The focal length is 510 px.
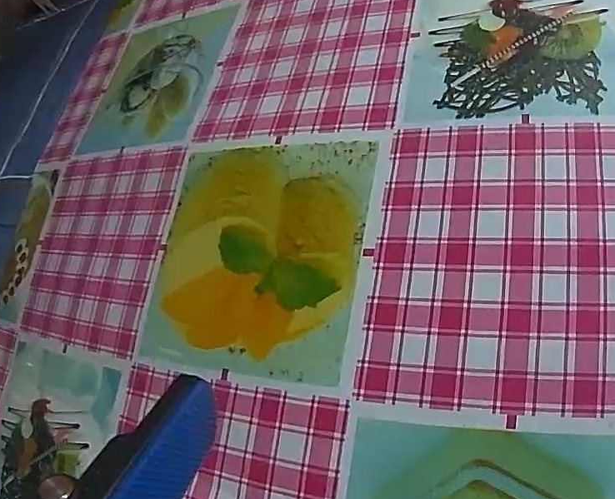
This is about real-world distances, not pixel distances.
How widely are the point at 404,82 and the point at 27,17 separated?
1.919 ft

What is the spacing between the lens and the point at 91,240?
0.30 metres

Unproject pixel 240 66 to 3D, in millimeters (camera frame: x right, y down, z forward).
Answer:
(-45, -112, 304)

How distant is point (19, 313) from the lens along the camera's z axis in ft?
1.03

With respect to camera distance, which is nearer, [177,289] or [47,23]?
[177,289]

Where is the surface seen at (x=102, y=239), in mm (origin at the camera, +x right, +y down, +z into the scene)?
(-128, -5, 299)

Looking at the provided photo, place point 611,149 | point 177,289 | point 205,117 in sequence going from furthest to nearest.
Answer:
point 205,117 → point 177,289 → point 611,149

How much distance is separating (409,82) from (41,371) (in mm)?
273

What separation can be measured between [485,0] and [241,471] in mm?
264

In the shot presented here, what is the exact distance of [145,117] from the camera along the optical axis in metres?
0.33

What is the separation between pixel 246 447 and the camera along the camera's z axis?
0.20 metres

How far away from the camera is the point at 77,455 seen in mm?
243

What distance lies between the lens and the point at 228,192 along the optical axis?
26.5cm

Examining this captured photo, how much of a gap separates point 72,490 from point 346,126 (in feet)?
0.69

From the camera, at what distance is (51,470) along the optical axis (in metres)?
0.25

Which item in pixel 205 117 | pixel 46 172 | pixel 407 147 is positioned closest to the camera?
pixel 407 147

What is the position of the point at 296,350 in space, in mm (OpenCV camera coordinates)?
(-6, 42, 214)

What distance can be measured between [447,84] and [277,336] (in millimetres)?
143

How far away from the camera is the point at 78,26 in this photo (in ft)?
1.50

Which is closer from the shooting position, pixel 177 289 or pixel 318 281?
pixel 318 281

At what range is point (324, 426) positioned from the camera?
194 mm

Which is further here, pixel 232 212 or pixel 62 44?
pixel 62 44

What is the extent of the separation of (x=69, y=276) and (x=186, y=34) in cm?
18.7
